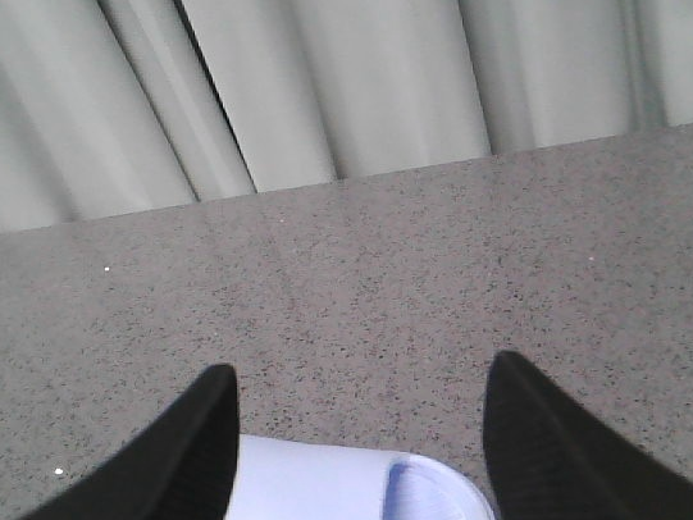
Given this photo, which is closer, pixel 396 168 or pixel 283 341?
pixel 283 341

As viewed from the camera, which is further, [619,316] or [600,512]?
[619,316]

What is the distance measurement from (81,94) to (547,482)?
2.275ft

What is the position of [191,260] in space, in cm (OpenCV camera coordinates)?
(-14.9, 0.0, 60.8)

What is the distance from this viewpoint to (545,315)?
16.34 inches

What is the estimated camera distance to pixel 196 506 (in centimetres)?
8.9

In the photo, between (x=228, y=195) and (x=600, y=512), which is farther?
(x=228, y=195)

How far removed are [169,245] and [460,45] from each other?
1.145ft

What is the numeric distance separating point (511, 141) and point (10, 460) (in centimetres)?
50.9

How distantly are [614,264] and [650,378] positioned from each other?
0.109 metres

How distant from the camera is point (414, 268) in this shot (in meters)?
0.500

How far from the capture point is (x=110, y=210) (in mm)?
756

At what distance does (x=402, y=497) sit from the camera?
312mm

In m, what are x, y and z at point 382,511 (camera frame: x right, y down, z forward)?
(0.016, 0.112, 0.285)

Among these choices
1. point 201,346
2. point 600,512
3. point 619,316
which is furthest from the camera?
point 201,346

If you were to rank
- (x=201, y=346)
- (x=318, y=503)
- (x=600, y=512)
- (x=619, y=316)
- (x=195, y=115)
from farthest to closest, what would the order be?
1. (x=195, y=115)
2. (x=201, y=346)
3. (x=619, y=316)
4. (x=318, y=503)
5. (x=600, y=512)

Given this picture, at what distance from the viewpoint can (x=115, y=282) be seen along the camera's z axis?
2.010ft

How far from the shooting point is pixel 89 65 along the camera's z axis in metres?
0.647

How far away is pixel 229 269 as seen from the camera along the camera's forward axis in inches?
22.63

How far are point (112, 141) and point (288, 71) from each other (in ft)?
0.726

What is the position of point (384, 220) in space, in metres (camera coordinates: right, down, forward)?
(0.035, -0.036, 0.574)

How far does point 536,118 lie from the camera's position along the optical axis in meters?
0.603

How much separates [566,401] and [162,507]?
5.8cm
